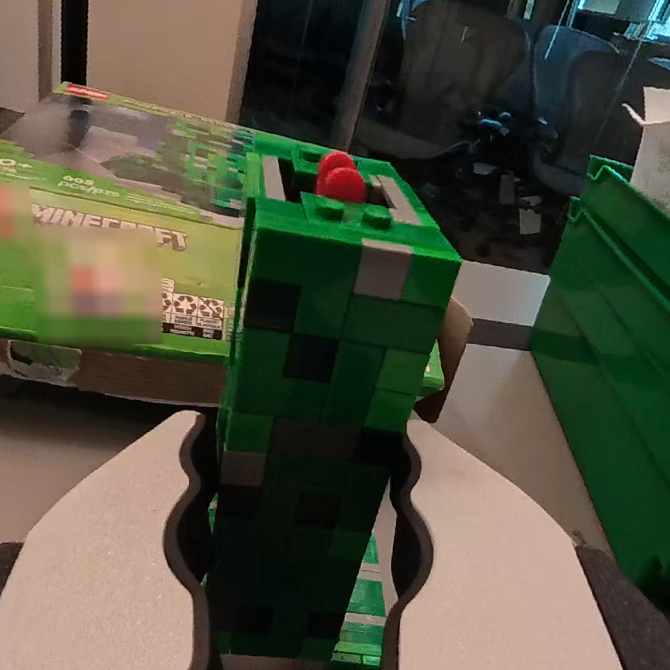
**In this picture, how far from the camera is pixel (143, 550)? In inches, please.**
3.3 in

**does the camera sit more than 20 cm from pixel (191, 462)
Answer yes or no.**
no

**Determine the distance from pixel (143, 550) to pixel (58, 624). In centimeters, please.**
1.6 cm

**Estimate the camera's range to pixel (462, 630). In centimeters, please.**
7.4 cm

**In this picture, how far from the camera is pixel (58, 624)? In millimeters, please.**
71 mm

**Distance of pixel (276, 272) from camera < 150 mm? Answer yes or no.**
yes

